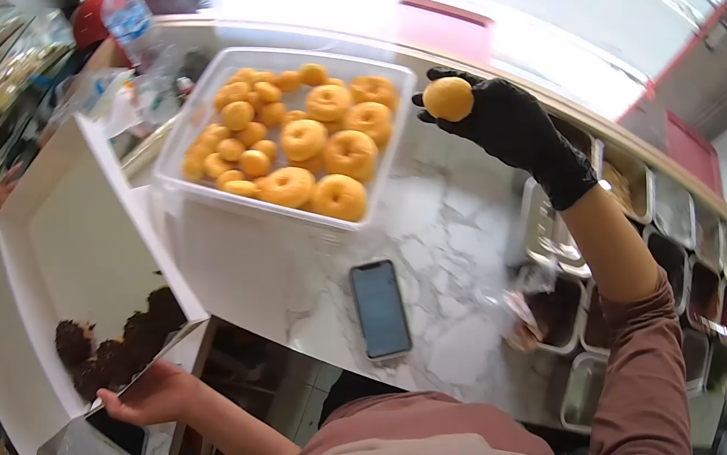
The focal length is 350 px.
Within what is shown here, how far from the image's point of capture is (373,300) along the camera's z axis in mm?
522

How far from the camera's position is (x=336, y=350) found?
510 mm

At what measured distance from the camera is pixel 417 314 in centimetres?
52.8

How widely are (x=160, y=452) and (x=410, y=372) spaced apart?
1.574ft

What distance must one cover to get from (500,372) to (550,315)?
134mm

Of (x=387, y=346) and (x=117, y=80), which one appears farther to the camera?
(x=117, y=80)

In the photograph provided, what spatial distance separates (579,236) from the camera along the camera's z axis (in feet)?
1.00

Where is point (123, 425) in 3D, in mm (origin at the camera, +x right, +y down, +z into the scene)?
(-429, 341, 431)

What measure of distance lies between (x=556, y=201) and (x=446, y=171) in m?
0.32

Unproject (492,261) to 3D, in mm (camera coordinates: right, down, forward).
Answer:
(214, 54, 548)

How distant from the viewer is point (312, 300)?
0.54 metres

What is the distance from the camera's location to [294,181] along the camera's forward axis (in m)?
0.47

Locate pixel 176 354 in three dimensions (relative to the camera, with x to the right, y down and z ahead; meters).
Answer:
(-0.320, 0.210, 0.500)

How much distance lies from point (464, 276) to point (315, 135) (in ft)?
1.05

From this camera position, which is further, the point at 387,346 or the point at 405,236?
the point at 405,236

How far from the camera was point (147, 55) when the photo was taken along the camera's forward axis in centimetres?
62.8

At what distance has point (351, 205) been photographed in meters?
0.46

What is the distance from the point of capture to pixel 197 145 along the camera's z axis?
0.53 metres

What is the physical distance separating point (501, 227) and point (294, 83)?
1.438 ft

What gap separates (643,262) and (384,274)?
0.37m
